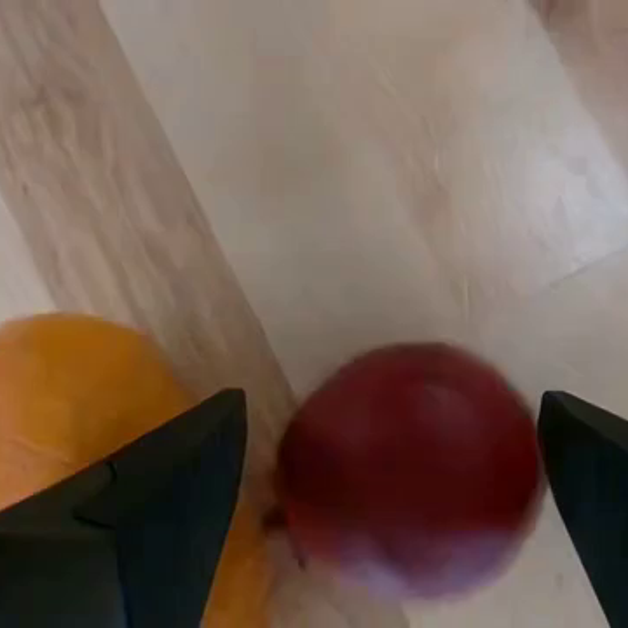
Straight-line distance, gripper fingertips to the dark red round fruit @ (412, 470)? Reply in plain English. 1.3 cm.
